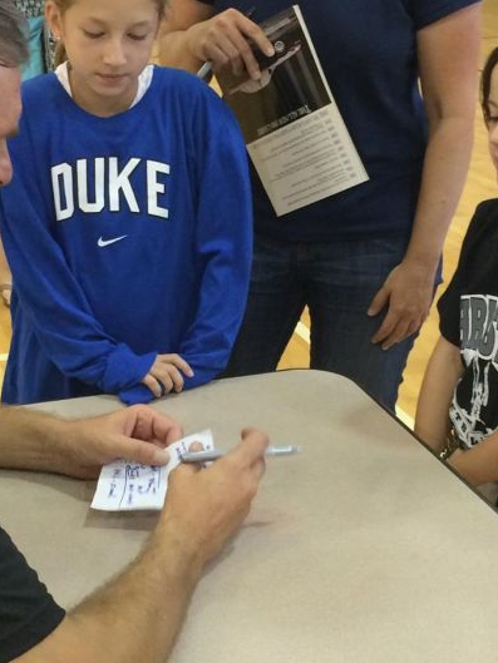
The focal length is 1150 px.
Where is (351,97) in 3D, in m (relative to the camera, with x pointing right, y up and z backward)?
(0.20, 0.46, -2.27)

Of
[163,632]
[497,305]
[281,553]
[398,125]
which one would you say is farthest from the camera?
[398,125]

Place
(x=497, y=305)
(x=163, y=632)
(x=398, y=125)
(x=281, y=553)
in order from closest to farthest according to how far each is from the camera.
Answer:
(x=163, y=632) → (x=281, y=553) → (x=497, y=305) → (x=398, y=125)

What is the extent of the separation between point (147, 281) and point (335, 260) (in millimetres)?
428

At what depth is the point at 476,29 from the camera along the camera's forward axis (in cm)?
222

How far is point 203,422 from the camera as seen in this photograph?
190 cm

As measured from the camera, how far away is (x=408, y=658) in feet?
4.35

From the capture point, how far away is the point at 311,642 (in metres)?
1.35

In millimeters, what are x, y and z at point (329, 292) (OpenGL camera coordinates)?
(169, 82, -2416)

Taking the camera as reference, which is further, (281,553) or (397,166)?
(397,166)

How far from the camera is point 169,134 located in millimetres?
2151

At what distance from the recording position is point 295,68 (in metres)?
2.22

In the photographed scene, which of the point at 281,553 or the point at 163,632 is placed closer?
the point at 163,632

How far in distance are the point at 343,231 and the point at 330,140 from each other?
0.20 meters

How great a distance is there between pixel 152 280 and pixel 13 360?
359 mm

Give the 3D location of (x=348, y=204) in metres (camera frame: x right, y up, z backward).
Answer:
(0.20, 0.26, -2.33)

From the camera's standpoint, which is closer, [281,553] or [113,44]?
[281,553]

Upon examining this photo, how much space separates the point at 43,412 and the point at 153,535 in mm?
469

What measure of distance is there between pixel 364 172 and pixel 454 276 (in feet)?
1.11

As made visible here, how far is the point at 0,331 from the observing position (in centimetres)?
453

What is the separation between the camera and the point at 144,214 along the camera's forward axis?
214cm

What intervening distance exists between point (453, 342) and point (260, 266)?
493 millimetres

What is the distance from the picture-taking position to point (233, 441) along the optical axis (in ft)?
6.00
